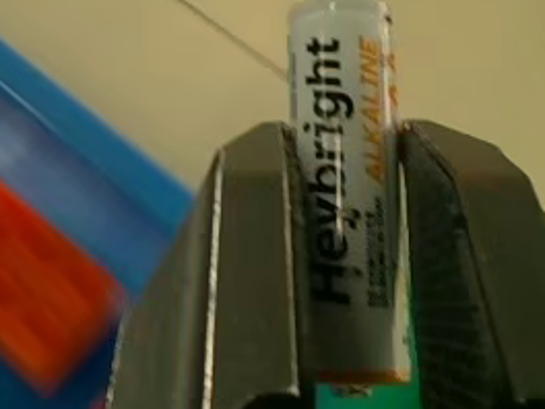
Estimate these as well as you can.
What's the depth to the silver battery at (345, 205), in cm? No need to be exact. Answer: 9 cm
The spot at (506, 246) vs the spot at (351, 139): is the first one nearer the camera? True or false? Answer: true
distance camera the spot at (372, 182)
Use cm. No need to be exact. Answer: 9 cm
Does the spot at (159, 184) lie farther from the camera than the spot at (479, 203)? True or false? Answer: true
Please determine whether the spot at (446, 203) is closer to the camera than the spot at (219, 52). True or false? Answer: true
